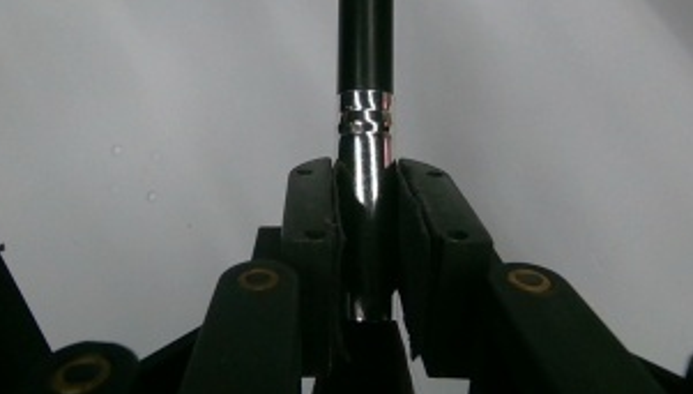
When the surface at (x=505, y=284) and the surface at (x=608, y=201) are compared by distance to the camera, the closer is the surface at (x=505, y=284).
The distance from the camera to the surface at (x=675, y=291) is 0.17 m.
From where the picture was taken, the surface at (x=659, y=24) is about 0.19 m away.
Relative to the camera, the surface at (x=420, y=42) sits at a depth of 0.18 m.
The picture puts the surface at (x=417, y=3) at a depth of 0.19 m.
